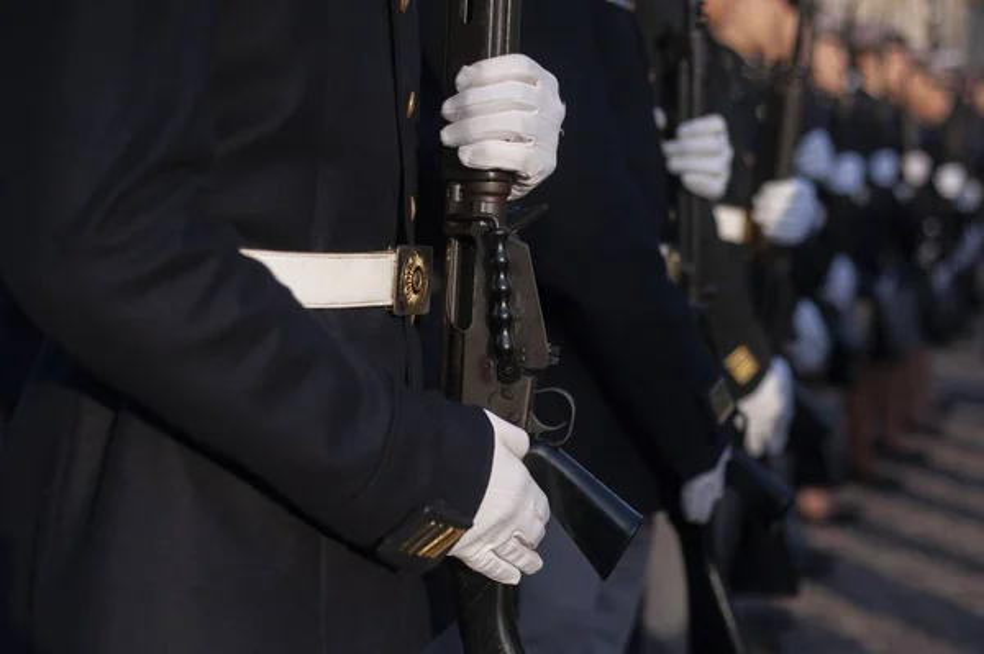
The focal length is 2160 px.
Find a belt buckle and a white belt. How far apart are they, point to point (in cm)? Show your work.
Belt buckle: pixel (412, 281), depth ≈ 179.7 cm
White belt: pixel (351, 277), depth ≈ 171.9 cm
Offset in the image plane ≈ 4.5 cm
Depth offset = 179.7 - 171.9 = 7.8 cm
Distance = sqrt(offset in the image plane^2 + depth offset^2) = sqrt(4.5^2 + 7.8^2) = 9.0 cm
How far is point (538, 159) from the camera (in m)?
1.846
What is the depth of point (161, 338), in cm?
152.7
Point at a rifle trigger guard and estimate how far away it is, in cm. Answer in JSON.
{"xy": [553, 428], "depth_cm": 190.9}
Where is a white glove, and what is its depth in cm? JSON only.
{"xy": [507, 513], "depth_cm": 171.2}
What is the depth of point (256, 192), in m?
1.635
